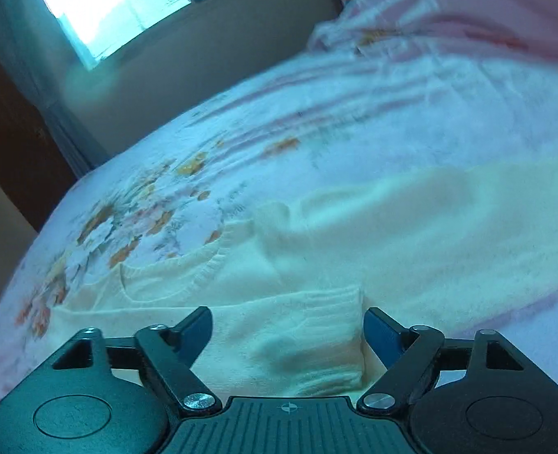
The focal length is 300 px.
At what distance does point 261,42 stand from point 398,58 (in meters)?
1.270

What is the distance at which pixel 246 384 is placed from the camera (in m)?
0.170

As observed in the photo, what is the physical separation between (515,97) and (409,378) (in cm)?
38.6

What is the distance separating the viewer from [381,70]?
1.583 feet

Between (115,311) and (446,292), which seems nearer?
(446,292)

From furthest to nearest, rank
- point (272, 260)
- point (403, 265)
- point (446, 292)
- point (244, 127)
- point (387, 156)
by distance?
point (244, 127) > point (387, 156) > point (272, 260) > point (403, 265) > point (446, 292)

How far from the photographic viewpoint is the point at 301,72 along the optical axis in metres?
0.700

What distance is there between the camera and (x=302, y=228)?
251 mm

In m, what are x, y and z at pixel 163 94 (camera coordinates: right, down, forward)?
(-0.686, -0.785, 1.610)

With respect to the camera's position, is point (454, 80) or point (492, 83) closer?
point (492, 83)

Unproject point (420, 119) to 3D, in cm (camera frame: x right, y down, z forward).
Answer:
(16.2, -12.5, 31.3)

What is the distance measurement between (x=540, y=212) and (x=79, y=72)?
217.5 centimetres

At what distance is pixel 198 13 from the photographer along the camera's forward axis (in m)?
1.385

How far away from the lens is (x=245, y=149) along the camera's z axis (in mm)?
456

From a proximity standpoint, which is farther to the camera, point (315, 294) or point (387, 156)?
point (387, 156)

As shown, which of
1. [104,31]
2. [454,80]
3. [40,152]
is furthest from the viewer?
[40,152]

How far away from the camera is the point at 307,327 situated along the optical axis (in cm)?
18.0

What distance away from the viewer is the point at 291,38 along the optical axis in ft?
4.886

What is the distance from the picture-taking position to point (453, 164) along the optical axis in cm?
23.9

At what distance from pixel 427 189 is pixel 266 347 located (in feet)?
0.578

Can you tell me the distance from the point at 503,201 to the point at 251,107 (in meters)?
0.557

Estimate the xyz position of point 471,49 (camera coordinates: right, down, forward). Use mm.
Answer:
(333, -315, 393)

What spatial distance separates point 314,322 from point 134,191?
53.6cm
